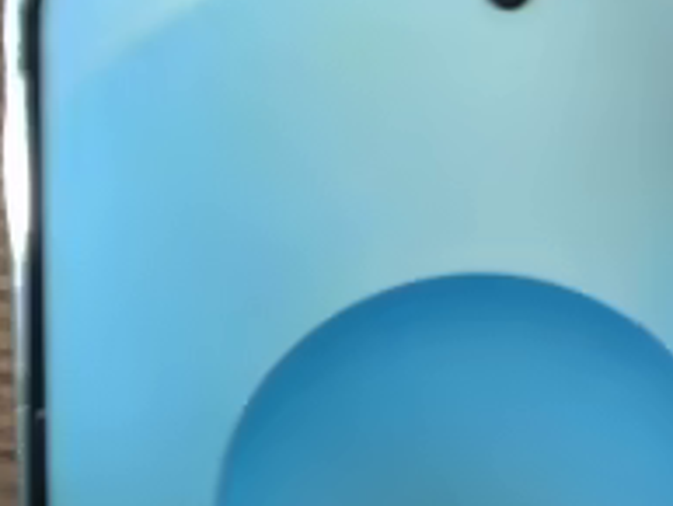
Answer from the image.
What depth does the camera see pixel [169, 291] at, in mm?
about 82 mm
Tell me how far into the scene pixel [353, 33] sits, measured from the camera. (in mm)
about 80 mm
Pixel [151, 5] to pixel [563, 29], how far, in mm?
about 29 mm
